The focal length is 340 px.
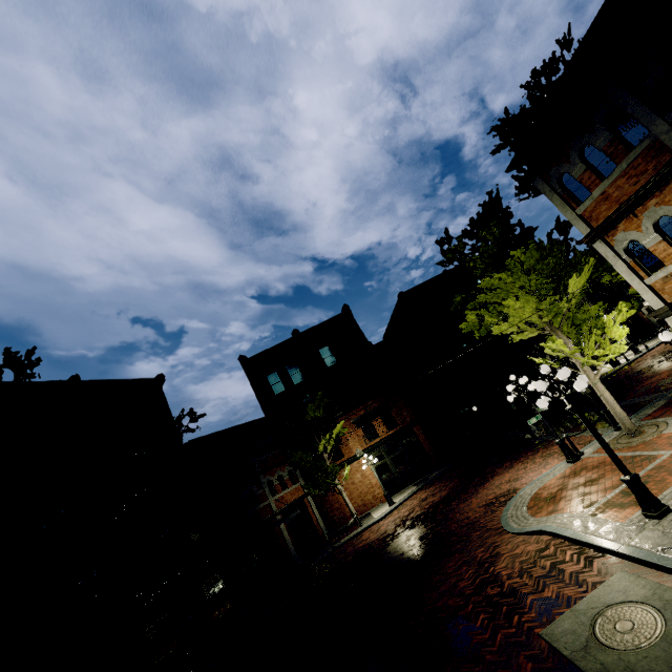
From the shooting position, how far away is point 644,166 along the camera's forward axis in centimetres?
844

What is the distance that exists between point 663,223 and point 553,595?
938cm

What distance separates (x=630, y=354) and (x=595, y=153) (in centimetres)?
2560

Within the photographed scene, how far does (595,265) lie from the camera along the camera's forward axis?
3114 cm

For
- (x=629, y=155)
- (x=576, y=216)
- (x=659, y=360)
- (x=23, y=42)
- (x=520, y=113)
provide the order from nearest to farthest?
1. (x=629, y=155)
2. (x=576, y=216)
3. (x=520, y=113)
4. (x=659, y=360)
5. (x=23, y=42)

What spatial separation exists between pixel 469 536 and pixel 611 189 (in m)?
11.7

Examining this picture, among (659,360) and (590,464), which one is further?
(659,360)

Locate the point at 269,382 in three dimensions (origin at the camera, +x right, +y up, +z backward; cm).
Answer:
(-566, -397, -2852)

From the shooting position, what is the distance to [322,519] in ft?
81.0

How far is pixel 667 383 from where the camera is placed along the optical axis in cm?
1556

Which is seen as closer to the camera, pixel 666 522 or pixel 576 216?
pixel 666 522

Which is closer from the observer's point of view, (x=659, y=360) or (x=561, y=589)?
(x=561, y=589)

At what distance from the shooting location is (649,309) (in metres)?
32.0

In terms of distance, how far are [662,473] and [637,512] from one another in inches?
76.1

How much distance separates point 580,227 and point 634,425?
23.3ft

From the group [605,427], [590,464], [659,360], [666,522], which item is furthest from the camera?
[659,360]

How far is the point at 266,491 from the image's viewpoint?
74.3ft

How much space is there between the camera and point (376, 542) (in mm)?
17109

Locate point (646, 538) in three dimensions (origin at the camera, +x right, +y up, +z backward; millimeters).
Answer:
(6125, -3990, -6633)

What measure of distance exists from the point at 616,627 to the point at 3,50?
397 ft

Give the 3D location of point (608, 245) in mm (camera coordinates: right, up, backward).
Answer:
(8109, 2703, -10000)

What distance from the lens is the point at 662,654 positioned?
4570 millimetres

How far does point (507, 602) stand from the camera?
7.32 meters
